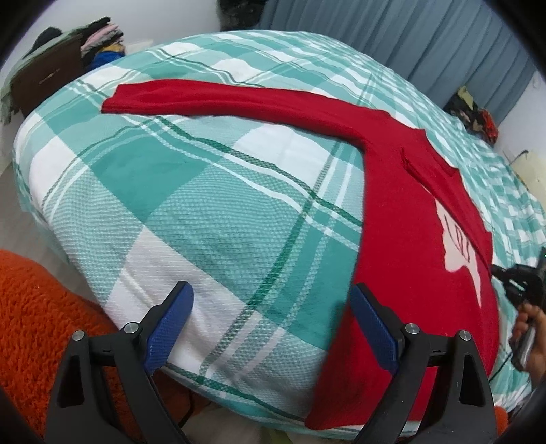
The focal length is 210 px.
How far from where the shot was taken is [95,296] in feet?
0.333

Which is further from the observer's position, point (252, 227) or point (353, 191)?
point (353, 191)

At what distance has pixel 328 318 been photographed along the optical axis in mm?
128

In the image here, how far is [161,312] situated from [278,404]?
0.099m

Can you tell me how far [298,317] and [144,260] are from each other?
0.104 m

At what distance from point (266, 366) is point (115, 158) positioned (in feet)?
0.672

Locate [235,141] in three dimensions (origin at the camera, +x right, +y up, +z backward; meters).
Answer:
(-0.035, 0.081, -0.192)

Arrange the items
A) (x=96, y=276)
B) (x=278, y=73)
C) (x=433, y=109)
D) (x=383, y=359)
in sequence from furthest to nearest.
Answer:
(x=433, y=109), (x=278, y=73), (x=96, y=276), (x=383, y=359)

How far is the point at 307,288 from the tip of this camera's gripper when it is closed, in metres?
0.026

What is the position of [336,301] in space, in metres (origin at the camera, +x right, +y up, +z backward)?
(0.046, -0.053, -0.135)

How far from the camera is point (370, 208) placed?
18.0cm

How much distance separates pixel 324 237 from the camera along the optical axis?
0.157 metres

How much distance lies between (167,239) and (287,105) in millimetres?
212

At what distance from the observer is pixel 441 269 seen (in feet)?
0.548

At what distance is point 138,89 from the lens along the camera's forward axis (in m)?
0.209

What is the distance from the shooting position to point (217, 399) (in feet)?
0.328

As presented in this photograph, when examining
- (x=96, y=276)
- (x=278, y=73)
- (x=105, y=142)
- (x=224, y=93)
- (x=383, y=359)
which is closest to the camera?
(x=383, y=359)

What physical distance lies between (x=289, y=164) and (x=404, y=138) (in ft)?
0.978

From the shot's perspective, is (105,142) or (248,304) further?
(105,142)

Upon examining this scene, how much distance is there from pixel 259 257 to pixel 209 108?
0.587 feet

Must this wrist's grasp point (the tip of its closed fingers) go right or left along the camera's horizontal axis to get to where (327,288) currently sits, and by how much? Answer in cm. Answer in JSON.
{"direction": "right", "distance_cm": 3.9}

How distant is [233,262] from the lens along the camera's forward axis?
0.426 feet

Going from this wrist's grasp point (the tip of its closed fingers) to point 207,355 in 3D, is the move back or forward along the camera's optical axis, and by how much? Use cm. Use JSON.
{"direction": "back", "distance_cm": 2.2}

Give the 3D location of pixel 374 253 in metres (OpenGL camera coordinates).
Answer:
(0.085, -0.023, -0.156)

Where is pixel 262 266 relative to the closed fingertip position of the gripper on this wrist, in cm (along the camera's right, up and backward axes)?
(-0.5, 0.9, -0.3)

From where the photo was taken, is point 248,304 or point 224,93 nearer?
point 248,304

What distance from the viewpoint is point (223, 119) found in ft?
0.692
